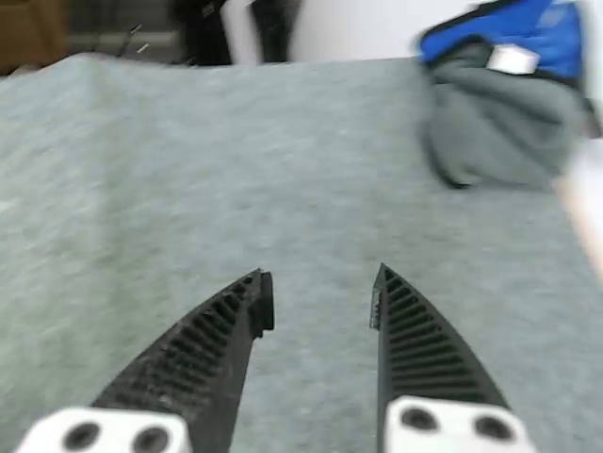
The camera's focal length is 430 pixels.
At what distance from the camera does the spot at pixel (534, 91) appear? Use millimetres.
~322 mm
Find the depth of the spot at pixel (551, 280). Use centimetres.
~34.3 cm
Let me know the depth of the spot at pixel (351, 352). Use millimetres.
~304 mm
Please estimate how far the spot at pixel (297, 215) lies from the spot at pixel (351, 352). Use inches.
~4.3 in
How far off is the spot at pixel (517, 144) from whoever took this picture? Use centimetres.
~33.9 cm
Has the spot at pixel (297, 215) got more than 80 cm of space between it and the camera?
no
